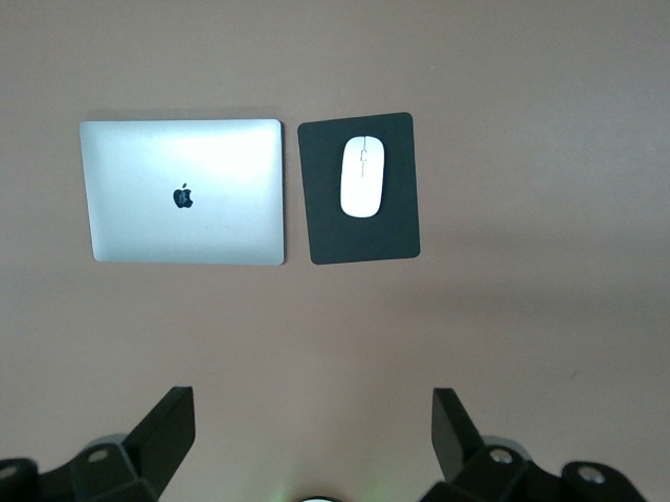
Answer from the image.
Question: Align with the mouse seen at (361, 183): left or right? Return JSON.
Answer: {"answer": "right"}

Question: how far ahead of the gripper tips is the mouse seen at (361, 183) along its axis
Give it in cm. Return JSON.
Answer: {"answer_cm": 42.8}

